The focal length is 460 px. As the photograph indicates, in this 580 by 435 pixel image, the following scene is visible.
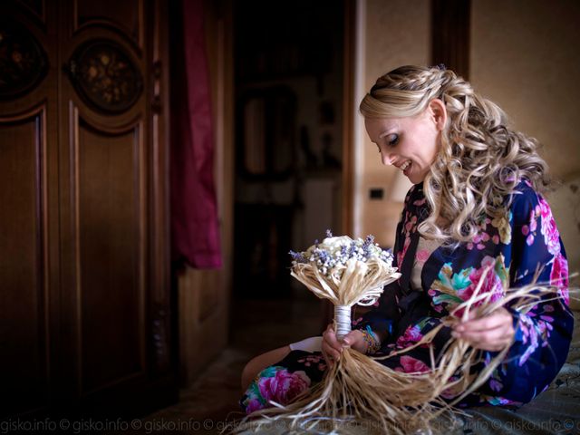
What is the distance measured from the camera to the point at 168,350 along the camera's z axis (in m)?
2.58

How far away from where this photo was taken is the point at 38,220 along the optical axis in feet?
6.34

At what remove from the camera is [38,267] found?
1943 mm

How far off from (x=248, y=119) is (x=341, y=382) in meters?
5.04

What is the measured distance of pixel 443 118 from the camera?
1.25 meters

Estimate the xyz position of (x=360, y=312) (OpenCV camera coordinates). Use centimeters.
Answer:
(35, 47, 227)

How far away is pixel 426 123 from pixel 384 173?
6.24 feet

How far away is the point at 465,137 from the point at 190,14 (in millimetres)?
2044

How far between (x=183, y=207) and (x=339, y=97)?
3309 mm

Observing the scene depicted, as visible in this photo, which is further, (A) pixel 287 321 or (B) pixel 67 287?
(A) pixel 287 321

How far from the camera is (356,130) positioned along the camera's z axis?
317 centimetres

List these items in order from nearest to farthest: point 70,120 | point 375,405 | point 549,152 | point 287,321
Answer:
point 375,405, point 70,120, point 549,152, point 287,321

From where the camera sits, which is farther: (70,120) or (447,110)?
(70,120)

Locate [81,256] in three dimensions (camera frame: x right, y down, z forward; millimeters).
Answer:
(-964, 182, 2115)

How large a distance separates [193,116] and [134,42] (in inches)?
20.3

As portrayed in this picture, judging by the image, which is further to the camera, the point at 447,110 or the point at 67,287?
the point at 67,287

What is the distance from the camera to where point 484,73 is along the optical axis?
2.69 m

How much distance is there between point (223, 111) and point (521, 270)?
270 centimetres

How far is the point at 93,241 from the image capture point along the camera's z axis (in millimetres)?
2186

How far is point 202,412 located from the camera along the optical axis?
2.50 metres

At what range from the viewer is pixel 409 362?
3.89ft

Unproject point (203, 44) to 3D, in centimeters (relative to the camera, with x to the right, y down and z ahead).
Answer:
(-53, -106, 282)

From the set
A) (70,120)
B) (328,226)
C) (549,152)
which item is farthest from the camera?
(328,226)
